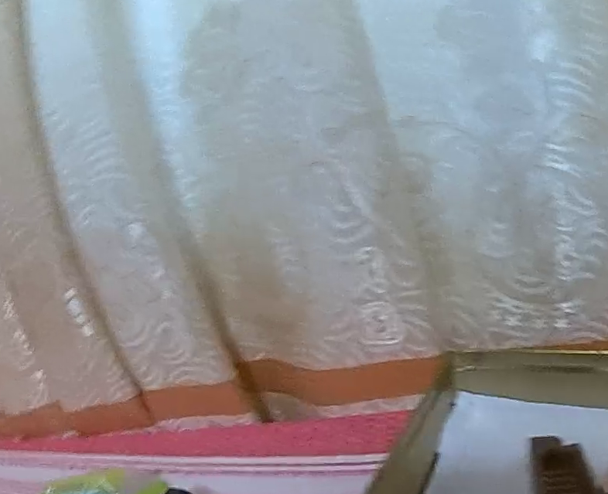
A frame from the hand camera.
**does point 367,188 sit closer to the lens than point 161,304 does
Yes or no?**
Yes.

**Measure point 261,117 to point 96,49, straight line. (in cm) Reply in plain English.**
Somewhere around 13 centimetres.

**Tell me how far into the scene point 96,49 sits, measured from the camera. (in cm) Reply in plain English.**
About 29 centimetres from the camera.

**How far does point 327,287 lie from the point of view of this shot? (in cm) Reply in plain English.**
31 centimetres, roughly.

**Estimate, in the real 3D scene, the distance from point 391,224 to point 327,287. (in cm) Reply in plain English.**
It comes to 6 centimetres.

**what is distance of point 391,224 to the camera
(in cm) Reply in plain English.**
It's roughly 28 centimetres from the lens.

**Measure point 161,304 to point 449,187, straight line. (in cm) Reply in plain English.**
I'd say 21 centimetres.

